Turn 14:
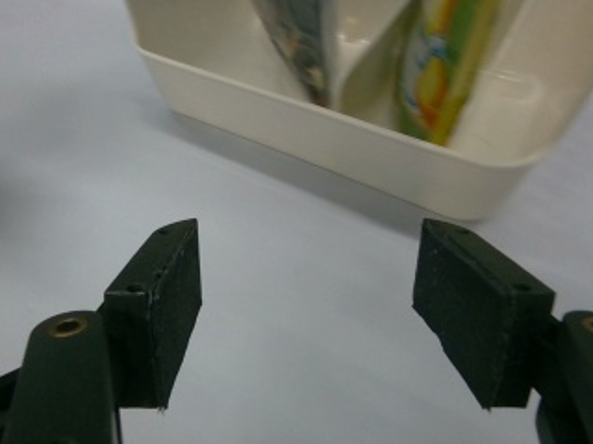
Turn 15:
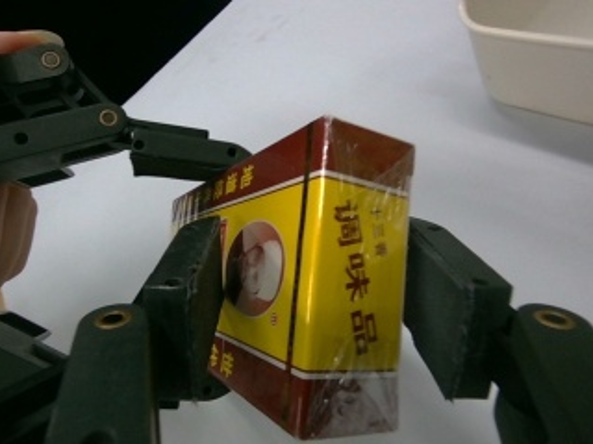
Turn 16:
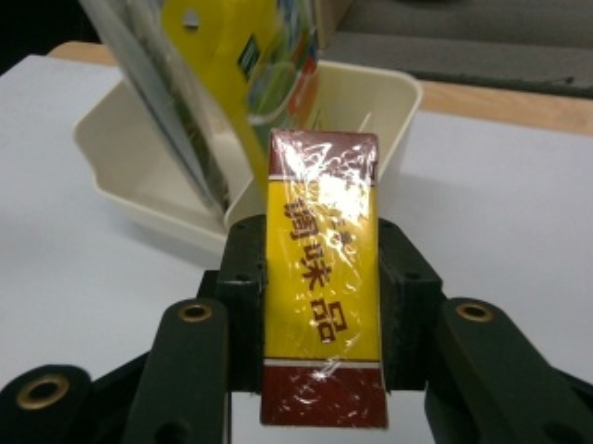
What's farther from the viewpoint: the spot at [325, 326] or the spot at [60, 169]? the spot at [60, 169]
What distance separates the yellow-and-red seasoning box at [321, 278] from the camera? roughly 3.5 inches
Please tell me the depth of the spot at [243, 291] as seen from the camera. roughly 3.0 inches
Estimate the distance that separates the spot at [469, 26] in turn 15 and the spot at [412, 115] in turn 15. roughly 2.5 inches
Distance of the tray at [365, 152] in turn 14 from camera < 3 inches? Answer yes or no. no
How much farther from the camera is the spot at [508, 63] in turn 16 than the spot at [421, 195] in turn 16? roughly 39.9 inches
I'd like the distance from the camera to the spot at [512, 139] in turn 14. roughly 9.0 inches
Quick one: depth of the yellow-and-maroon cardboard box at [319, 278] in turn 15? roughly 2.9 inches
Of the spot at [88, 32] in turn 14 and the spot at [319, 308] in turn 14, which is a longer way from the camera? the spot at [88, 32] in turn 14
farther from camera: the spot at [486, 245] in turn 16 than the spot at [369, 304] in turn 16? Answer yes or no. yes
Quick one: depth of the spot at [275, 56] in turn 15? roughly 13.5 inches
